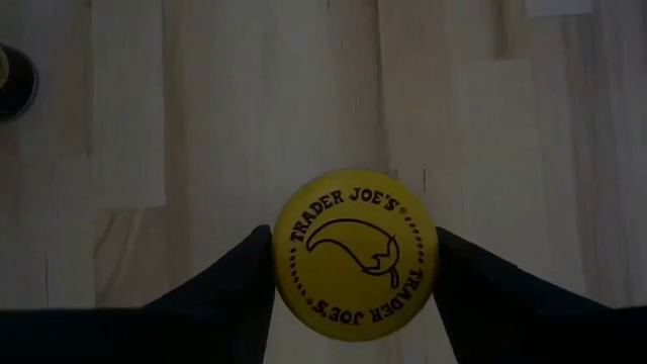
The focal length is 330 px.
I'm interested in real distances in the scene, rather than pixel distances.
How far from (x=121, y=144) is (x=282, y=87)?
10.7 centimetres

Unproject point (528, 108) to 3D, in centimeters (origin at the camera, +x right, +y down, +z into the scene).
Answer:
(12.5, -4.7, 20.2)

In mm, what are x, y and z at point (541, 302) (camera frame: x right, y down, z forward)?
(40, 22, 60)

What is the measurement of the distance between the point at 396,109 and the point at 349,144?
0.04m

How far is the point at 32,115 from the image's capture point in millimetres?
208

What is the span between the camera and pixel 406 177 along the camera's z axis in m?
0.20

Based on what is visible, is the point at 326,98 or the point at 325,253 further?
the point at 326,98

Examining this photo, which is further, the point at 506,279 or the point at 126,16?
the point at 126,16

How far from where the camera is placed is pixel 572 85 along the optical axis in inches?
7.98

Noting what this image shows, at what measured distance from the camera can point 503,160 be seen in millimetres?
200

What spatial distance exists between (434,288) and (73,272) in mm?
216

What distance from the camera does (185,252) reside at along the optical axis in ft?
0.66

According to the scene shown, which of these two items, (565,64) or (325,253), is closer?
(325,253)

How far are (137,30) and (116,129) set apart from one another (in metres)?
0.07

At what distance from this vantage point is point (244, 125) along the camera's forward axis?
0.675ft

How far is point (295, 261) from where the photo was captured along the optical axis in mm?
92

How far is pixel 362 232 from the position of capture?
92 mm

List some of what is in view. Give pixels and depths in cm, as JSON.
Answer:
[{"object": "yellow lid", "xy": [353, 248], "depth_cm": 9.1}]
